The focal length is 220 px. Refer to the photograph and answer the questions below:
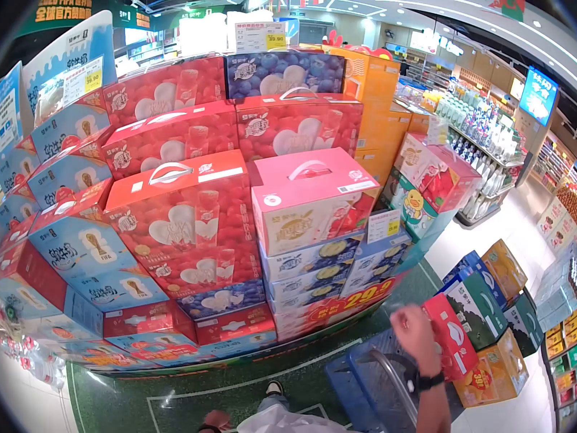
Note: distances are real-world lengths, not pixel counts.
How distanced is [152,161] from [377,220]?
66.1 cm

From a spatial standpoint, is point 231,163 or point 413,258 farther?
point 413,258

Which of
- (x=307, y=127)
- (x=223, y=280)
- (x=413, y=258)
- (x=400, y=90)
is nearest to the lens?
(x=307, y=127)

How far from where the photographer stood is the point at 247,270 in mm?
667

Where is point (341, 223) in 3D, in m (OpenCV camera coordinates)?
(0.123, 0.016, 0.502)

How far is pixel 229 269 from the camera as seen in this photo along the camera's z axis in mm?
635

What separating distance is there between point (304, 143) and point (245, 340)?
767mm

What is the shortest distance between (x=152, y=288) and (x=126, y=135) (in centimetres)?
44.2

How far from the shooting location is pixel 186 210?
0.429 m

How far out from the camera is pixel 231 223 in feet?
1.630

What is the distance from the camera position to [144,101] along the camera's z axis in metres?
0.415

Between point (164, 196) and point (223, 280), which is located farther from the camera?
point (223, 280)

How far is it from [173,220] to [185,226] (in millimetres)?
34

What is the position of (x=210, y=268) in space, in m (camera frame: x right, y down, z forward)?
(-0.225, 0.147, 0.603)

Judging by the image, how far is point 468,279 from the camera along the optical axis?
553 millimetres

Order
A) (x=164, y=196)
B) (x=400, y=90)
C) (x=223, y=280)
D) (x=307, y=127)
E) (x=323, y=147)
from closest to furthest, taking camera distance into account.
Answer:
(x=164, y=196), (x=307, y=127), (x=323, y=147), (x=223, y=280), (x=400, y=90)

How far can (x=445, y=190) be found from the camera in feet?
1.766

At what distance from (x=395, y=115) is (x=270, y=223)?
1.752ft

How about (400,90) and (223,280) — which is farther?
(400,90)

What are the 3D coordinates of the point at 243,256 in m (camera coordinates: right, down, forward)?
(-0.126, 0.111, 0.613)

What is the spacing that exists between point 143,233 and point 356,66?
2.239 feet

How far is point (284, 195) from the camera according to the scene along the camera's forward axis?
432 mm

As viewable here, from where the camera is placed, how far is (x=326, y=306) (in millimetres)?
838
